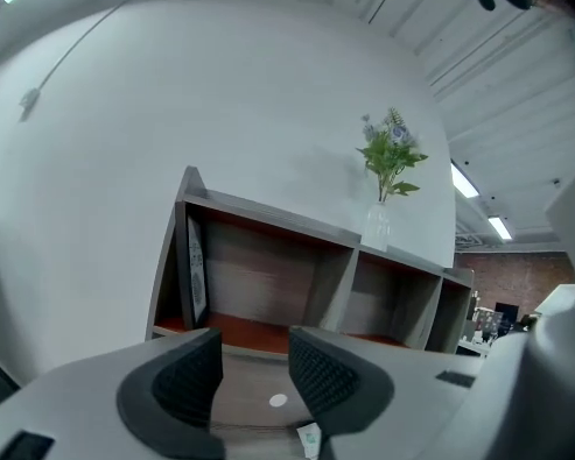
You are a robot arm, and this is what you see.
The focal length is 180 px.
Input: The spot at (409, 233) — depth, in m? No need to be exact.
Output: Roughly 0.54 metres
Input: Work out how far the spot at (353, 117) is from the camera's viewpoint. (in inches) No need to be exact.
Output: Roughly 21 inches
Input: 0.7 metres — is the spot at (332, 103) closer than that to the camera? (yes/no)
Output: Yes
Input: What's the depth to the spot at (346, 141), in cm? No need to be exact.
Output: Roughly 51 centimetres
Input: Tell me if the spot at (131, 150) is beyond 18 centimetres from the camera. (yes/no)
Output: Yes
